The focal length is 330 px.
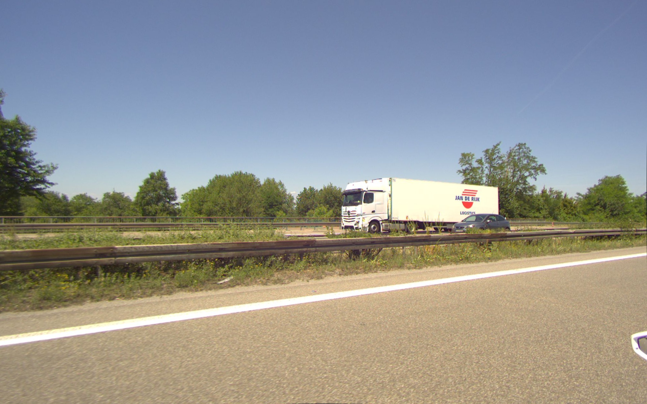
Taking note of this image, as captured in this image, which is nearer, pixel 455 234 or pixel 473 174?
pixel 455 234

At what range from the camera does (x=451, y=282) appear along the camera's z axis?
6.58 meters

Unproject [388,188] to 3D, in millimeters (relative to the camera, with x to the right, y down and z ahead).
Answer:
(4616, -1179, 24644)

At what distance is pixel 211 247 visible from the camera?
661cm

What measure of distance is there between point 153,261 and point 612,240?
62.6ft

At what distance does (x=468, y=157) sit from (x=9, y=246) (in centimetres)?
6044

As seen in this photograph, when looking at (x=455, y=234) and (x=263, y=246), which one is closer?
(x=263, y=246)

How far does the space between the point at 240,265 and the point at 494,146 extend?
5886 cm

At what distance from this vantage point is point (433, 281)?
21.7 feet

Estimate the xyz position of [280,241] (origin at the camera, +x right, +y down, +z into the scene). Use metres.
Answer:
(-1.01, 0.78, 7.32)

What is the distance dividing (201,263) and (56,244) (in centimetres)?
244

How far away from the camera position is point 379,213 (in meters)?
24.2

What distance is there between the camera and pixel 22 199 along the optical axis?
2447 centimetres

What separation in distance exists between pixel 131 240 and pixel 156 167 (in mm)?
81228

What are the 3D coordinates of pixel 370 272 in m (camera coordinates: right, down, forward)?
(1.01, 1.49, 7.54)

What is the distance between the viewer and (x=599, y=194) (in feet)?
240

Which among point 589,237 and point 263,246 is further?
point 589,237

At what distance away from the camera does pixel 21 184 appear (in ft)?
71.8

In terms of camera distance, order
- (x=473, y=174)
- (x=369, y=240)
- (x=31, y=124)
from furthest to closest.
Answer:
1. (x=473, y=174)
2. (x=31, y=124)
3. (x=369, y=240)

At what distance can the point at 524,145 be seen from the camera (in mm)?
53595

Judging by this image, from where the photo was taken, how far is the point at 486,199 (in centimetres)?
3077

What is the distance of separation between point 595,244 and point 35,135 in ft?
110

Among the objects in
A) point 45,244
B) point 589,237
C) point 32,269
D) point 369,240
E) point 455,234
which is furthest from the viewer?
point 589,237
